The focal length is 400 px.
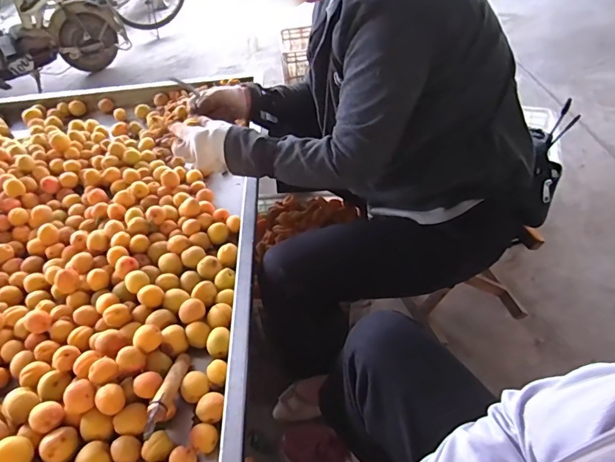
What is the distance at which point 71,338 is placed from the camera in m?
0.589

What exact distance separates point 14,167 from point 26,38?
1.794 m

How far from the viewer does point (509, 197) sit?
72.9cm

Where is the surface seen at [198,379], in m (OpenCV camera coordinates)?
(-0.155, 0.208, 0.544)

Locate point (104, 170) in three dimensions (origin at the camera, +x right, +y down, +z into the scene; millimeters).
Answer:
(-463, -135, 889)

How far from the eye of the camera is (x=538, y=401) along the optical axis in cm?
36.9

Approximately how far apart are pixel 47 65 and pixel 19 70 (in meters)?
0.151

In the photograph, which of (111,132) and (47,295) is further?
(111,132)

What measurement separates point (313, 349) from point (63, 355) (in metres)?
0.452

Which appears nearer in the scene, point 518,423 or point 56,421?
point 518,423

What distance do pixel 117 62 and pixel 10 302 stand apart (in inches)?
89.92

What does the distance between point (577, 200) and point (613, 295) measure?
1.362 ft

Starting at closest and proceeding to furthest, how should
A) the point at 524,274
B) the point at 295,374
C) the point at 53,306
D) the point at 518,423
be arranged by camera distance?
the point at 518,423, the point at 53,306, the point at 295,374, the point at 524,274

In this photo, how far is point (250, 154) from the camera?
2.253 ft

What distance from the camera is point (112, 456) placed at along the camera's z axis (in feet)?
1.556

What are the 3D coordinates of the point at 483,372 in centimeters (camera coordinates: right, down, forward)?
(43.9, 35.8, 101.9)

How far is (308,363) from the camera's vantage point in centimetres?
81.4

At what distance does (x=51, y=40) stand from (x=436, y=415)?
271.2 centimetres

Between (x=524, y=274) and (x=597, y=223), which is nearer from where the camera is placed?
(x=524, y=274)

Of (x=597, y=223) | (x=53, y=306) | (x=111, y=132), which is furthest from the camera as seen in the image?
(x=597, y=223)

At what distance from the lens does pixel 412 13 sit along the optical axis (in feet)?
1.903

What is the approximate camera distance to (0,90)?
214.7cm

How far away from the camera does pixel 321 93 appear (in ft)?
2.346
